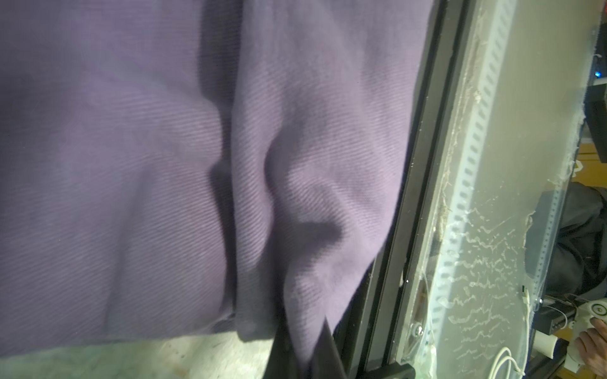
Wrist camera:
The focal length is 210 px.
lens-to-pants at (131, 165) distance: 70 mm
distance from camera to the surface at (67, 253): 68 mm
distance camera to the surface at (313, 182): 79 mm
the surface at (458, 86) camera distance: 175 mm
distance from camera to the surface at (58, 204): 64 mm
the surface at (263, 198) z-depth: 84 mm
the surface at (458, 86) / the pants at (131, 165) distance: 226 mm
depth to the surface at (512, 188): 264 mm
